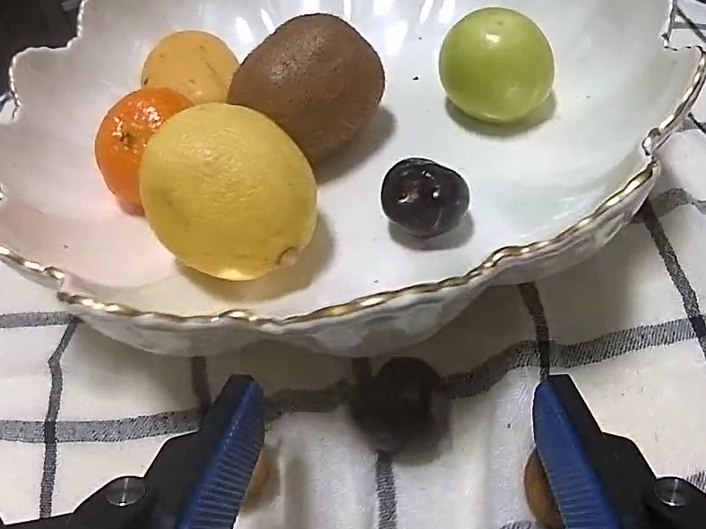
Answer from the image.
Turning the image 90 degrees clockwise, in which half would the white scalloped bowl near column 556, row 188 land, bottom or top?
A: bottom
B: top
A

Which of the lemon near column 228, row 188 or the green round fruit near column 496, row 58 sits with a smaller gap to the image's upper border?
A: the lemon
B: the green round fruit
B

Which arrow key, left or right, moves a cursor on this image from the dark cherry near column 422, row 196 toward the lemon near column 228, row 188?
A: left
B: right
A

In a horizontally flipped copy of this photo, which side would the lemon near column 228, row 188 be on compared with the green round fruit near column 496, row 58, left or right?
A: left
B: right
B

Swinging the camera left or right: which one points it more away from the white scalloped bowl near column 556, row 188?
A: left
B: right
A

